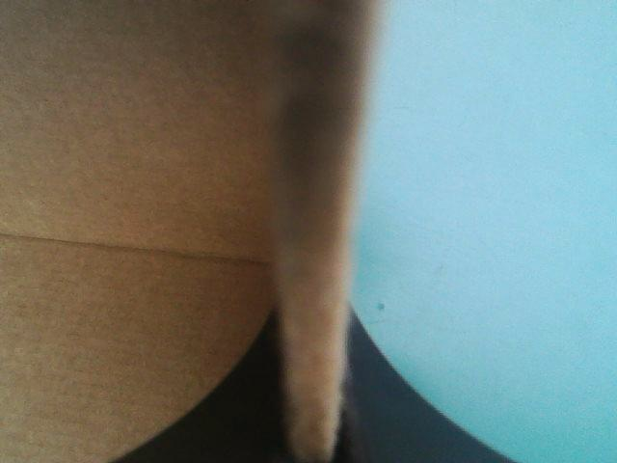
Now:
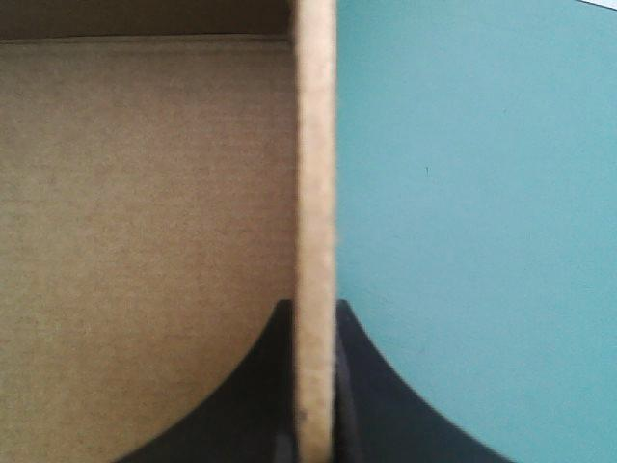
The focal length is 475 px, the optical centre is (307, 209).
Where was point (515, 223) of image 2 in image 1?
[580, 74]
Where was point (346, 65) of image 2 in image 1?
out of view
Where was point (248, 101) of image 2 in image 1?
out of view
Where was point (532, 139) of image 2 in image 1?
out of view
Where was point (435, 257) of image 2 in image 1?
[457, 137]
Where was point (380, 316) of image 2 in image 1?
[376, 233]
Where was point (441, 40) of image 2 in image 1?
out of view
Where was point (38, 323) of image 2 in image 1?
out of view
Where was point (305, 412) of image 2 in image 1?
moved
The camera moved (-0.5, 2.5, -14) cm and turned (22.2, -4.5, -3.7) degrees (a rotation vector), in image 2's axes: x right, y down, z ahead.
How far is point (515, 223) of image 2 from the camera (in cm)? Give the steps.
In image 1: (580, 74)
Lens distortion: small
Corrected for the turn = (580, 74) rotated by (-22.2, 4.5, 3.7) degrees = (626, 279)
Parallax in x = 626 - 515 = 111 px
Pixels from centre = 626 - 307 = 319 px
Depth = (focal length · move right - pixels from centre · move ahead) / parallax = (475 · (-0.5) - 319 · (-14)) / 111 = (-237.5 - (-4466)) / 111 = 4228.5 / 111 = 38.1 cm
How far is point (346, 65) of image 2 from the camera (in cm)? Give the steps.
In image 1: out of view, so can't triangulate
Depth by eye ≈ 44.5 cm
